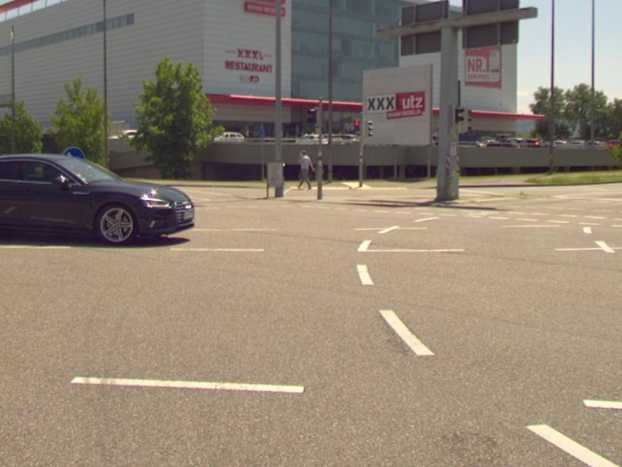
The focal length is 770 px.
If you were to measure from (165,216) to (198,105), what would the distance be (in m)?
39.5

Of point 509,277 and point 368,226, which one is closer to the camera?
point 509,277

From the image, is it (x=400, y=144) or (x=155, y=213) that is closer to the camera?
(x=155, y=213)

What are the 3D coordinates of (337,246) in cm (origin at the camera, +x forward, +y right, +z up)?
(1235, 39, -18)

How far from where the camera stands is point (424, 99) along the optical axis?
137 feet

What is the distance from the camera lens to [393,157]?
52449 mm

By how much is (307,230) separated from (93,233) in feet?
16.1

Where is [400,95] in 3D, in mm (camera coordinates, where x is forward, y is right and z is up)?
(42988, 4890, 7447)

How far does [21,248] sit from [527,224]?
429 inches

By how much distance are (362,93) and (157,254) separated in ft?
117

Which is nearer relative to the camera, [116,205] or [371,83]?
[116,205]

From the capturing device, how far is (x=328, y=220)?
1827cm

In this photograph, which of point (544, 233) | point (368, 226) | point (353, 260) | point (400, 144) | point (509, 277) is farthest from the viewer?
point (400, 144)

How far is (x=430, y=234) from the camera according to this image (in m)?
14.7

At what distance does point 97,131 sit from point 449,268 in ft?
173

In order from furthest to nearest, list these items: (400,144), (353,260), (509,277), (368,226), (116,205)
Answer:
1. (400,144)
2. (368,226)
3. (116,205)
4. (353,260)
5. (509,277)

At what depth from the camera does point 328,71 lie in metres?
38.9

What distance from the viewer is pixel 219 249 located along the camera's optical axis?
38.5 feet

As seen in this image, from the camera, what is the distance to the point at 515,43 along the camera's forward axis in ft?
81.7

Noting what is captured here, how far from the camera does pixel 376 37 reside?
92.7 feet

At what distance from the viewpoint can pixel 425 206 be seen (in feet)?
79.7

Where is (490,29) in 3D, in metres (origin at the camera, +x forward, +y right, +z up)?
(25.51, 5.85, 6.49)

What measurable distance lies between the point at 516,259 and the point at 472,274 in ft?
5.78
